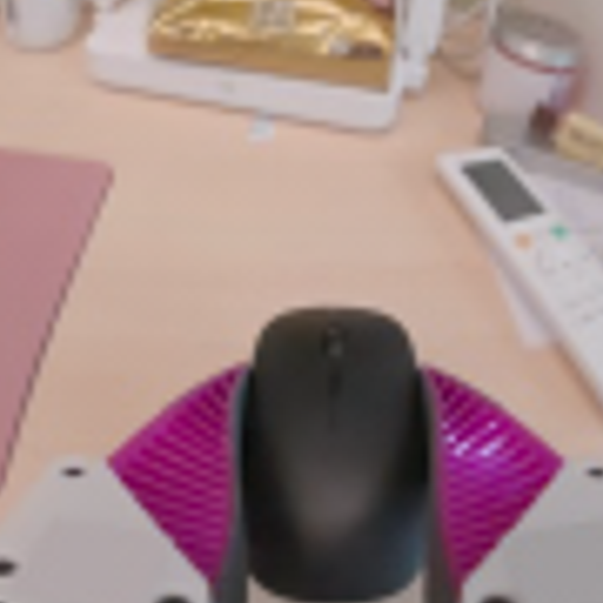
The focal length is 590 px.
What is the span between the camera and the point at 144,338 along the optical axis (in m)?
0.262

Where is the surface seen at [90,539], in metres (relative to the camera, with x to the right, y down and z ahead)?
(-0.035, 0.042, 0.088)

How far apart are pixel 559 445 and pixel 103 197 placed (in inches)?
10.46

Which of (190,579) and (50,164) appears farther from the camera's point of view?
(50,164)

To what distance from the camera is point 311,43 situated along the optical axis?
325 mm

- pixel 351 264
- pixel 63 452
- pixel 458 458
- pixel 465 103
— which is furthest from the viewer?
pixel 465 103

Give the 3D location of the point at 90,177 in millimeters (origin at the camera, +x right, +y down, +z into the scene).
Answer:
(-123, -67, 321)

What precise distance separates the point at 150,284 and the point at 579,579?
24.1 centimetres

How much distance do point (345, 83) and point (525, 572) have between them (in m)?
0.317

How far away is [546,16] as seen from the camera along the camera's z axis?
0.367 metres

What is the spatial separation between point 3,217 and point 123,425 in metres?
0.144

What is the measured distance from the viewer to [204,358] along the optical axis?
25.9 cm

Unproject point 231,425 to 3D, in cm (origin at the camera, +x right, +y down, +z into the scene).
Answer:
(-1.5, 2.7, 12.3)

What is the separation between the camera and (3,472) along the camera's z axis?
0.687 feet

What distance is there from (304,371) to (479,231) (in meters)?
0.206

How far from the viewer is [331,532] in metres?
0.117

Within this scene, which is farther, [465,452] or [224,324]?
[224,324]

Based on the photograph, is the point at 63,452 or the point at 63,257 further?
the point at 63,257

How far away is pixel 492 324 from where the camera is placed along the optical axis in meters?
0.283

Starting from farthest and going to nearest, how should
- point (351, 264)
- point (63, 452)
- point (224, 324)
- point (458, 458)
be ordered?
point (351, 264) > point (224, 324) > point (63, 452) > point (458, 458)

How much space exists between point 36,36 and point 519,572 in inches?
18.04

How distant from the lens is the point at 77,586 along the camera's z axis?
0.250 feet

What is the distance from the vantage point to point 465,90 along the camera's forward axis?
42.2 centimetres
